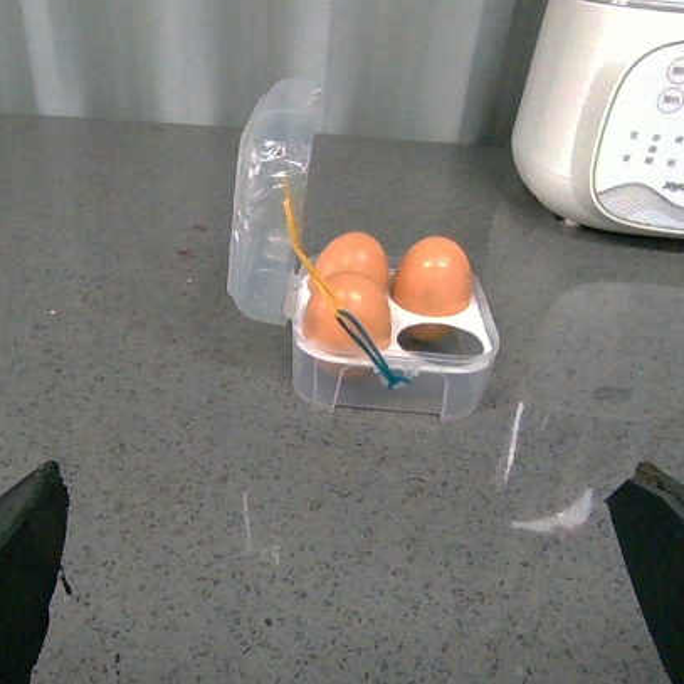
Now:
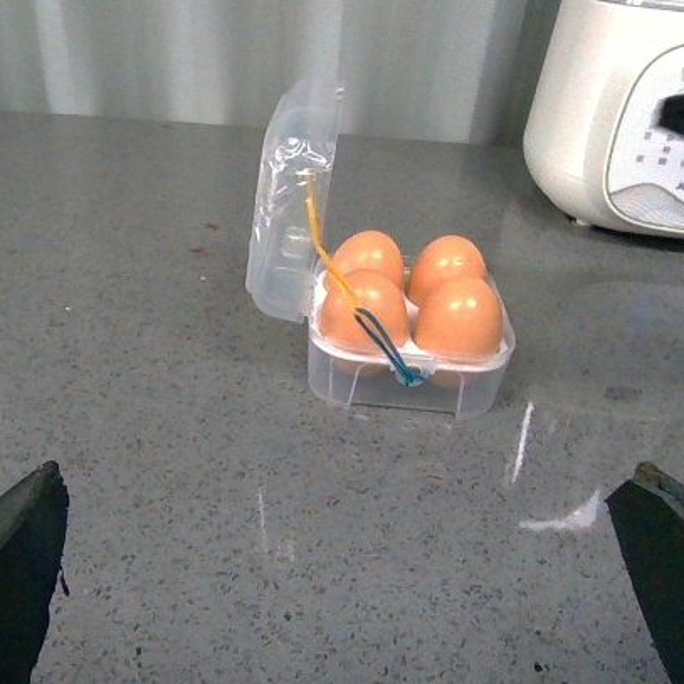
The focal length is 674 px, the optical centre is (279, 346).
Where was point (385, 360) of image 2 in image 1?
[369, 362]
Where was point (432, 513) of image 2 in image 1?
[416, 516]
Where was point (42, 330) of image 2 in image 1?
[26, 333]
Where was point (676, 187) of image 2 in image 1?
[663, 186]
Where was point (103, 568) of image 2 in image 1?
[83, 575]
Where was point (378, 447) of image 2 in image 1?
[363, 450]
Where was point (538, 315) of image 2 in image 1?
[525, 315]
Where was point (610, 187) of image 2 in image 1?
[597, 187]
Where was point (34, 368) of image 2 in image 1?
[17, 373]
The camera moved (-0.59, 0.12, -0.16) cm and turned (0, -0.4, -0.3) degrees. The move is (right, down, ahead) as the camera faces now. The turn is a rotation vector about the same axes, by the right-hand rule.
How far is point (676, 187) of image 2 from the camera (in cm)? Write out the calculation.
Same point in image 1: (663, 186)
Lens distortion: small
With the camera's turn undone = (663, 186) rotated by (0, 0.4, 0.3) degrees = (670, 187)
Parallax in x = 670 − 676 = -6 px, too small to triangulate
Depth ≈ 48.3 cm
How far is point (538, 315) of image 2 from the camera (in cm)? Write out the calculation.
Same point in image 1: (525, 315)
Lens distortion: small
With the camera's turn undone = (525, 315) rotated by (0, 0.4, 0.3) degrees = (531, 316)
Parallax in x = 531 − 538 = -7 px, too small to triangulate
Depth ≈ 42.7 cm
